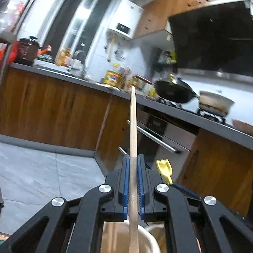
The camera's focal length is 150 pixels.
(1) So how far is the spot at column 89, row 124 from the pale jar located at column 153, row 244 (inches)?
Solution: around 57.0 in
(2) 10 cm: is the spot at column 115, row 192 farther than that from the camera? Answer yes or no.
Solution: no
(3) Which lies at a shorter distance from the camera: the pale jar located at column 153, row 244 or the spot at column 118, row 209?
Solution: the spot at column 118, row 209
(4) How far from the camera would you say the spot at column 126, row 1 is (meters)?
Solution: around 1.524 m
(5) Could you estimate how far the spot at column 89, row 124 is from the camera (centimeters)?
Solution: around 151.0 cm
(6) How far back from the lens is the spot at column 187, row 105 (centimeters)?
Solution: around 133.6 cm
